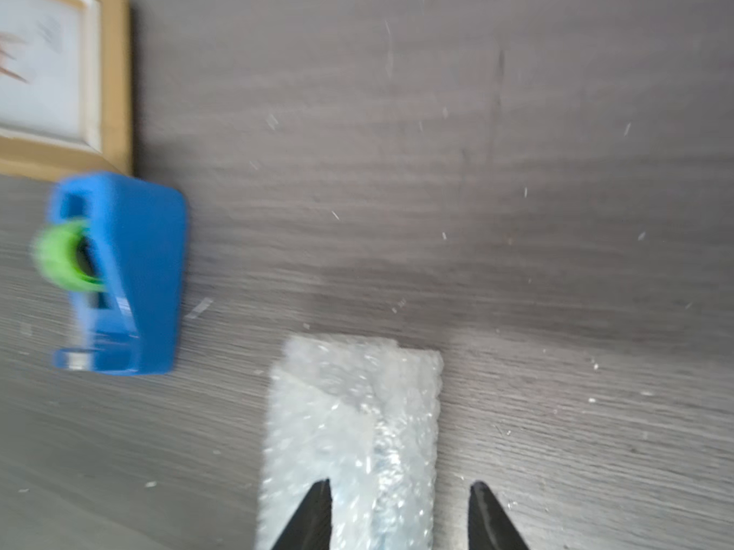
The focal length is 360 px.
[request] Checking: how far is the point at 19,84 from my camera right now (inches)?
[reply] 10.4in.
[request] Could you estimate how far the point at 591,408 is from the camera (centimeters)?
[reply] 15.1cm.
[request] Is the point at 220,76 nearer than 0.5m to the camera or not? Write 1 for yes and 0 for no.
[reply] 1
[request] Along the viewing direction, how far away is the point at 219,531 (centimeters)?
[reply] 23.7cm.
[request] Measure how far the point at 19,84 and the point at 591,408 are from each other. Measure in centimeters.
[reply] 37.9cm.
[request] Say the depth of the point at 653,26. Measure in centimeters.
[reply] 15.7cm.
